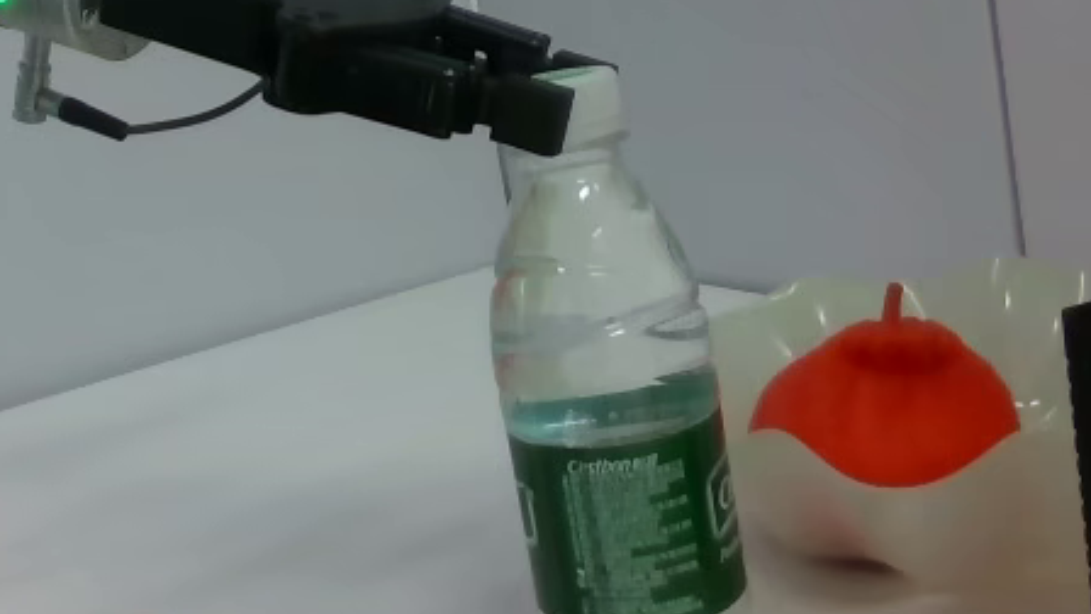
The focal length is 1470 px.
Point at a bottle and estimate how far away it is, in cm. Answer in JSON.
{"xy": [607, 388], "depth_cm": 38.1}
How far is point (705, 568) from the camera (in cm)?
38.3
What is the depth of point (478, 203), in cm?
101.0
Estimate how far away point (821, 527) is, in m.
0.456
